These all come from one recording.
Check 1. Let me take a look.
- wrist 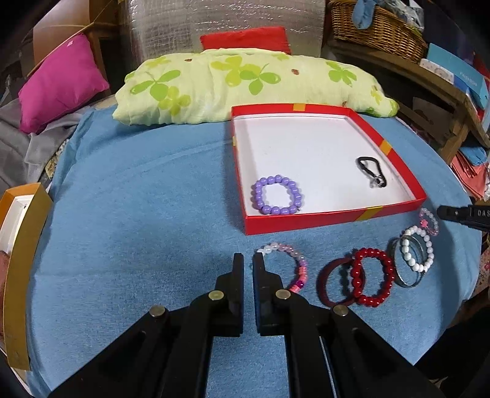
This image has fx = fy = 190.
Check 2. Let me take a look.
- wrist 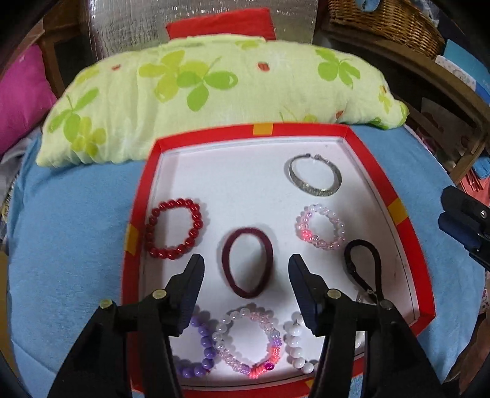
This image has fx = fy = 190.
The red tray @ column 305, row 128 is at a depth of 0.223 m.
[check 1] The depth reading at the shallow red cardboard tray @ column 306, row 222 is 0.176 m.
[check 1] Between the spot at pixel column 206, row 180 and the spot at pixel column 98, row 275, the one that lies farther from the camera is the spot at pixel column 206, row 180.
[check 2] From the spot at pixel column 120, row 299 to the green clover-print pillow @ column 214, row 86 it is 0.267 m.
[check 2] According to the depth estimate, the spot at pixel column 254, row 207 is 0.179 m from the camera.
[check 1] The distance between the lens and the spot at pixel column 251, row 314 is 0.139 m.
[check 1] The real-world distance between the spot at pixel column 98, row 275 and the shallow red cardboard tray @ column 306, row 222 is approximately 0.234 m.
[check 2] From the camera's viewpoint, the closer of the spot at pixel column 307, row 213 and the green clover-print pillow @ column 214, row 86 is the spot at pixel column 307, row 213.
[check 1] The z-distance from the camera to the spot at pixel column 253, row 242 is 0.181 m.
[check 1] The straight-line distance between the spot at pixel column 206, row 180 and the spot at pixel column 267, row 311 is 0.194 m.
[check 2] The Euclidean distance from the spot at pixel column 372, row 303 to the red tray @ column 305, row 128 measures 0.218 m.
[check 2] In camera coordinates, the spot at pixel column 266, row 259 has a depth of 0.150 m.
